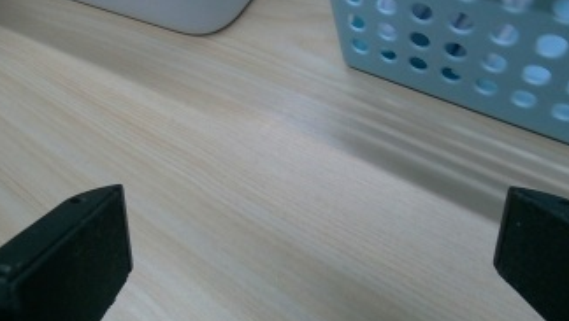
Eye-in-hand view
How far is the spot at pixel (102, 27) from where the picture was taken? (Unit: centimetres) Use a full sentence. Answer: Relative to the camera, the spot at pixel (102, 27) sits at a depth of 28.7 centimetres.
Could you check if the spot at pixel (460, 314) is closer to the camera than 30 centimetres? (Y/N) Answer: Y.
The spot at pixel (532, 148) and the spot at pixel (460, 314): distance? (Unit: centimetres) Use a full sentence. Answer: As the crow flies, the spot at pixel (532, 148) to the spot at pixel (460, 314) is 8.0 centimetres.
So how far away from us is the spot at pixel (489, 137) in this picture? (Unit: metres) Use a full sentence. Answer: Relative to the camera, the spot at pixel (489, 137) sits at a depth of 0.175 metres.
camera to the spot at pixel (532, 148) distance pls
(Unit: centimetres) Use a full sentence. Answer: The camera sees the spot at pixel (532, 148) at a depth of 16.9 centimetres.
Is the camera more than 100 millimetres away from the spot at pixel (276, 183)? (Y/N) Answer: Y.
